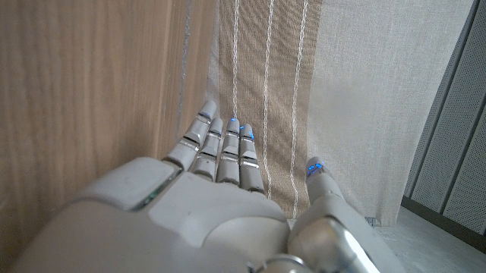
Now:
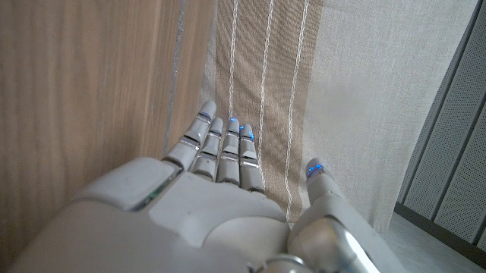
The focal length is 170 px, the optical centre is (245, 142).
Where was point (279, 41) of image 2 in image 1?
[280, 40]
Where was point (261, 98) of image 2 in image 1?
[264, 97]
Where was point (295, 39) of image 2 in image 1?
[295, 37]
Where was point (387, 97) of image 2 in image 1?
[390, 90]
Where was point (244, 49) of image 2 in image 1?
[247, 50]
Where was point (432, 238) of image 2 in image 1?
[441, 231]
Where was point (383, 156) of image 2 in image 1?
[388, 149]
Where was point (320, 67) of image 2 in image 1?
[322, 64]
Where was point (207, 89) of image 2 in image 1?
[211, 91]
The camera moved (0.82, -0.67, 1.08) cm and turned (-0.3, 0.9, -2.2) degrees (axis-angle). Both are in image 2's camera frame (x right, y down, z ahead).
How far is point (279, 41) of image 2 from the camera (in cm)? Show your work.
In image 1: (280, 40)
Lens distortion: small, but non-square pixels can throw off triangulation
Depth ≈ 52.7 cm
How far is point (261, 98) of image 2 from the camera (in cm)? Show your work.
In image 1: (264, 97)
Lens distortion: small
Corrected for the turn = (264, 97) rotated by (0.3, -0.9, 2.2) degrees = (263, 97)
Shift in x = 263 - 261 = 2 px, too small to triangulate
Depth ≈ 56.1 cm
